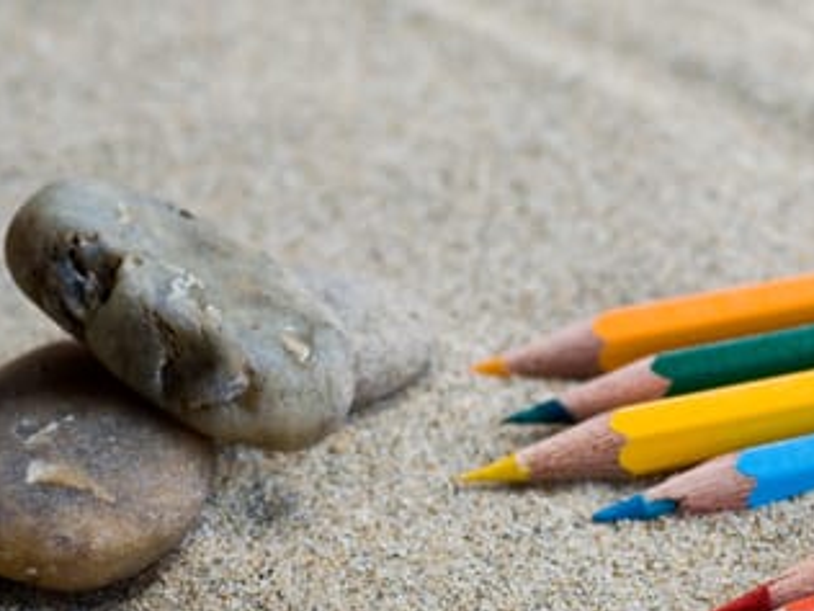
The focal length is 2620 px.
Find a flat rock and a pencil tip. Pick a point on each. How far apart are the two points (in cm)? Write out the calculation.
Flat rock: pixel (184, 313), depth ~ 28.7 cm
Pencil tip: pixel (634, 509), depth ~ 29.5 cm
Offset in the image plane ~ 5.4 cm
Depth offset = 29.5 - 28.7 = 0.8 cm
Total distance = sqrt(offset in the image plane**2 + depth offset**2) = sqrt(5.4**2 + 0.8**2) = 5.5 cm
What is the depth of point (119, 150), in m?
0.377
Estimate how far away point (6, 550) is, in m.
0.276
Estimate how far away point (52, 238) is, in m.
0.289
